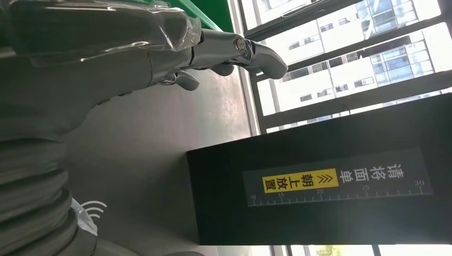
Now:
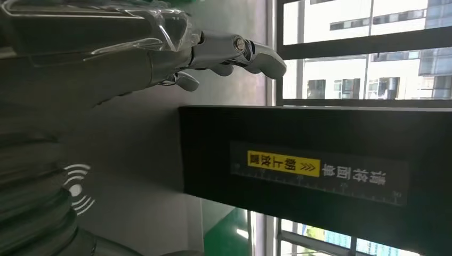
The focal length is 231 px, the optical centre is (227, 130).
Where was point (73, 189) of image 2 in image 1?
[89, 227]
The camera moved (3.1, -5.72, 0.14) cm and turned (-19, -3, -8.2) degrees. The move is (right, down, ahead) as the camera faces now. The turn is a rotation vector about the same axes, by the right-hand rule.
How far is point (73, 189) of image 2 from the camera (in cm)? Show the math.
Match in image 1: (89, 227)
Lens distortion: small
Without the rotation = (89, 227) rotated by (19, 3, 8.2) degrees = (107, 127)
Disparity in y = 127 - 189 = -62 px
Pixels from centre = 127 - 130 = -3 px
Depth = (focal length × move down - pixels from centre × move ahead) / disparity = (231 × (-5.72) - (-3) × 0.14) / (-62) = (-1321.32 - (-0.42)) / (-62) = -1320.9 / (-62) = 21.3 cm
